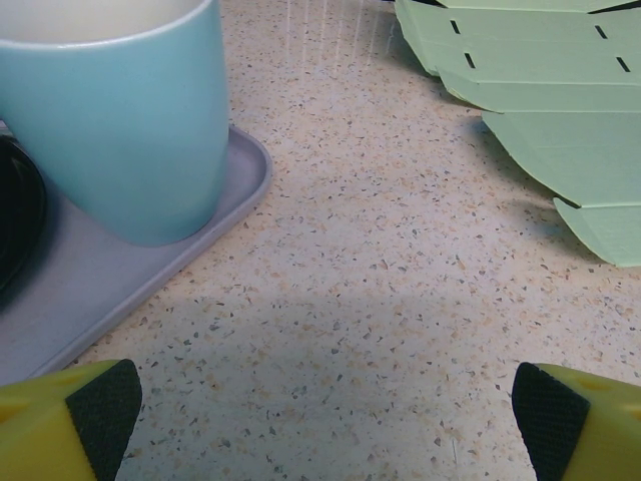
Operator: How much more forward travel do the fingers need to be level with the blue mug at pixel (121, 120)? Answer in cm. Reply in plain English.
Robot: Along where the gripper points, the separation between its tips and the blue mug at pixel (121, 120) is 5.6cm.
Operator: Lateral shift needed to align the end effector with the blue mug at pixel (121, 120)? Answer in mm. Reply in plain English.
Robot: The lateral offset of the blue mug at pixel (121, 120) from the gripper fingertips is 65mm left.
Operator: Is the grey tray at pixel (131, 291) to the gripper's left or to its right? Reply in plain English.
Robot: From the hand's current position, the grey tray at pixel (131, 291) is to the left.
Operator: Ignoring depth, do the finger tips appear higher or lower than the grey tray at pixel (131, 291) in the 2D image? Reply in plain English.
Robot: In the 2D image, the finger tips appear lower than the grey tray at pixel (131, 291).
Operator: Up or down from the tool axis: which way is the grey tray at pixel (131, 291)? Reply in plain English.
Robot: In the tool frame, pointing straight at the grey tray at pixel (131, 291) requires the gripper to move down.
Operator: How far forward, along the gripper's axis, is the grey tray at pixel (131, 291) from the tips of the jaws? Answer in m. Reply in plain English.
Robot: The fingertips would draw level with the grey tray at pixel (131, 291) after a forward move of 0.073m.
